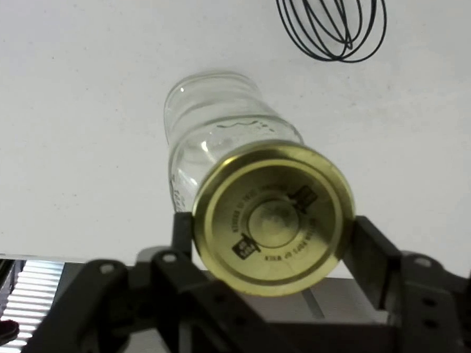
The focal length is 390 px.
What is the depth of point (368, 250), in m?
0.142
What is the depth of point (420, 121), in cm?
37.0
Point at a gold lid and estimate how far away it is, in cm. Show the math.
Position in the image: (273, 205)
Edges: (195, 200), (349, 236)
Size in pixels = √((349 - 195)² + (236 - 200)²) = 158 px
True size ≈ 6.3 cm
Depth = focal length × true size / size in pixels = 390 × 6.3 / 158 = 15.6 cm
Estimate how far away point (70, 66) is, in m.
0.311
